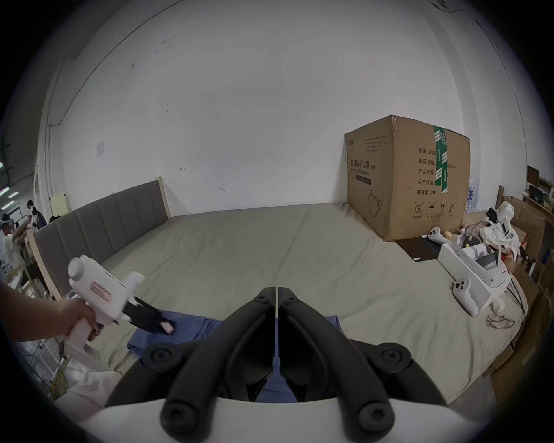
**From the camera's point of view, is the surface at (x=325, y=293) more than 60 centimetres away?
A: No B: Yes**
A

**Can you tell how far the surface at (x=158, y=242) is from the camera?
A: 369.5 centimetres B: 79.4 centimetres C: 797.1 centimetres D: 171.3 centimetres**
B

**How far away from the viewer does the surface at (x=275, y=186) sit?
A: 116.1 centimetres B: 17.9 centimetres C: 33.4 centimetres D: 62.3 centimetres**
A

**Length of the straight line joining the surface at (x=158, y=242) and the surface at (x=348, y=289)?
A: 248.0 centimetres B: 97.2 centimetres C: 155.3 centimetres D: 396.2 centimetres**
B

